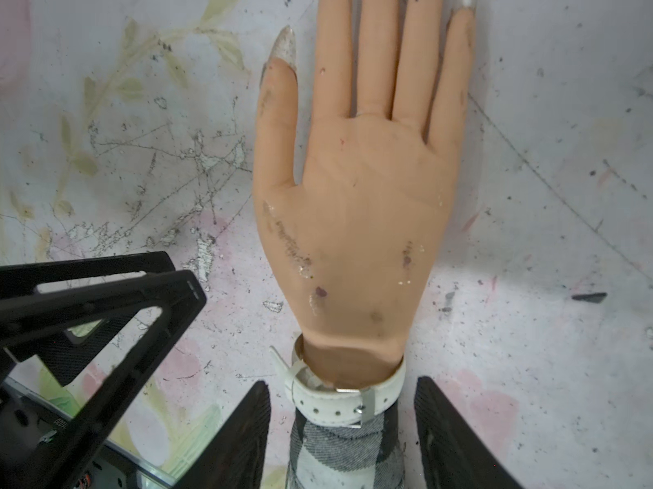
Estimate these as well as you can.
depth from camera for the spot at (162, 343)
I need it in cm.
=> 10.1 centimetres
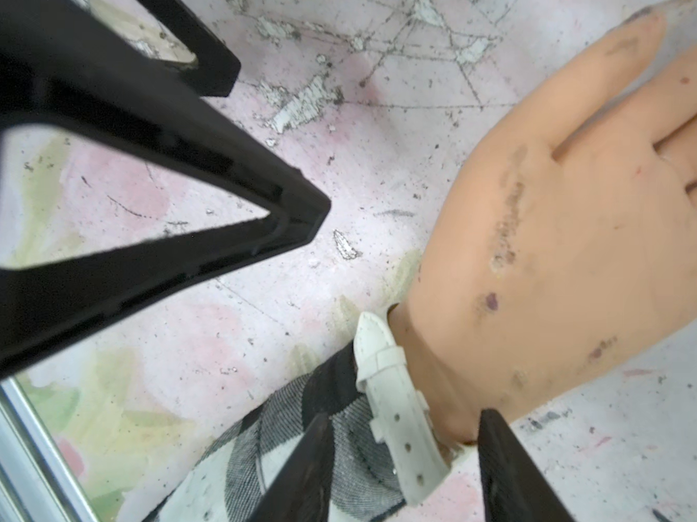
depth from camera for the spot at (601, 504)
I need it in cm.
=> 13.9 centimetres
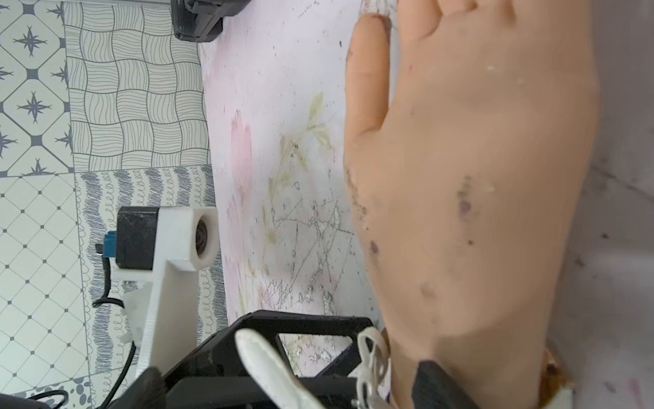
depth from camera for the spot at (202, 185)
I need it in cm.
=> 70.3 centimetres
